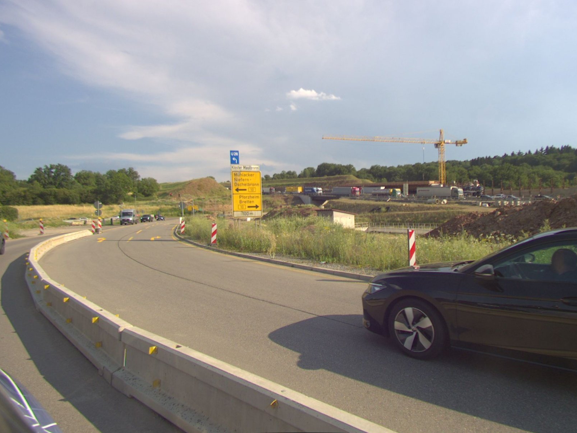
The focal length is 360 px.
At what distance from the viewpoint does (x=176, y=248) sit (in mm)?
20173

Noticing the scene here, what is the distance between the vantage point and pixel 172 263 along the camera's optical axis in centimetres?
1321

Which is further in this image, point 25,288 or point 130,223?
point 130,223

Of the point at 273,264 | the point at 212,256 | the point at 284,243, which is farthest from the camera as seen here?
the point at 284,243

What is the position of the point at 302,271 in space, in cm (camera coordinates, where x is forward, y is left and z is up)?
(1105, -43, -163)

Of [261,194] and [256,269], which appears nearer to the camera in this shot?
[256,269]

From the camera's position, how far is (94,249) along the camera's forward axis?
63.5ft

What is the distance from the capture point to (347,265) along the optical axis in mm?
11501

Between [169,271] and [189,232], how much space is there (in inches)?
725

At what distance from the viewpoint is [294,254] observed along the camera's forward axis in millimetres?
14363

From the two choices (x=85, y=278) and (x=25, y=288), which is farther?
(x=85, y=278)

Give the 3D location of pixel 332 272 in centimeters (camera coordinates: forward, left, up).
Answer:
(1022, -125, -157)

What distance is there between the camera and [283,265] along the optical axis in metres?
12.2

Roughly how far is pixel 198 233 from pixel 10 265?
1258cm

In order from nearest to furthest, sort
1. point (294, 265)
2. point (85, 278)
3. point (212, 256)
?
point (85, 278) → point (294, 265) → point (212, 256)

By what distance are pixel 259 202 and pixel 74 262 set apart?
12102 mm

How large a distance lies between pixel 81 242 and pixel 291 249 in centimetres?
1756

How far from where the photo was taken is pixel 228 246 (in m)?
18.9

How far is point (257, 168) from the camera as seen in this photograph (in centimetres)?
2397

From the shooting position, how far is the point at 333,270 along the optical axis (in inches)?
416

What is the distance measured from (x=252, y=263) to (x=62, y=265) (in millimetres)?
6392

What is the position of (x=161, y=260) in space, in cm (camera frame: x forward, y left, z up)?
(1416, 490, -166)

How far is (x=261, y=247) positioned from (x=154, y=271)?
5.40 meters
